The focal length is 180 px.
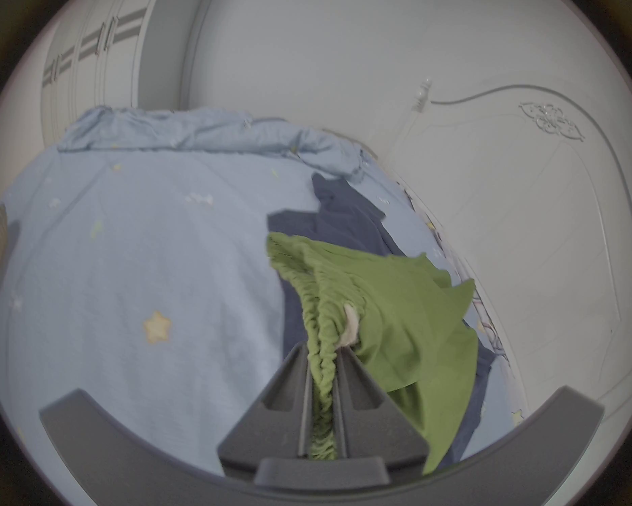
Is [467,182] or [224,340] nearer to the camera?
[224,340]

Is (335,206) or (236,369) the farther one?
(335,206)

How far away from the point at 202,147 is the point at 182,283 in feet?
1.426

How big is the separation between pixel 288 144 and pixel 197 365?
2.013 feet

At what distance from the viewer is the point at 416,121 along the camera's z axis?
68.3 cm

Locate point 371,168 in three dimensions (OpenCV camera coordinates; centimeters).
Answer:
(25.7, -39.7, 75.4)

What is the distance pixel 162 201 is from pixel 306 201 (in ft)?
0.976

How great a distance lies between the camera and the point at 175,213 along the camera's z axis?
0.247m

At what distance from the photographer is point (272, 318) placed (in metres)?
0.202

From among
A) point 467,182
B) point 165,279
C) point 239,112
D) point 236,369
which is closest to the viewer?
point 236,369

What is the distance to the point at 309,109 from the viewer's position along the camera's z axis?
111.0 centimetres

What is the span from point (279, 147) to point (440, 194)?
0.606 metres

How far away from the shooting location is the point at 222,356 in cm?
15.5

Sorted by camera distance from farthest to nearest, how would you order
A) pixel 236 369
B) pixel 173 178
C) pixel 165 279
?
pixel 173 178, pixel 165 279, pixel 236 369

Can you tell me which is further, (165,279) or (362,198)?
(362,198)

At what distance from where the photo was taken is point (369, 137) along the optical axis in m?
1.250

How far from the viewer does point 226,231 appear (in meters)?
0.262

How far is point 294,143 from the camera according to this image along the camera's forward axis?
1.755ft

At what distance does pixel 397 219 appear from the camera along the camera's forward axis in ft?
1.647

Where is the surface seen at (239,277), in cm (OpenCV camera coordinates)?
(-10.2, 3.2, 22.1)

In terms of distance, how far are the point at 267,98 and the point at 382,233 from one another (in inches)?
53.80

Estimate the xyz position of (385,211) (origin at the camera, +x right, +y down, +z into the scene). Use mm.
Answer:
(213, -128, 510)

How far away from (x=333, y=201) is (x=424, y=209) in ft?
1.517
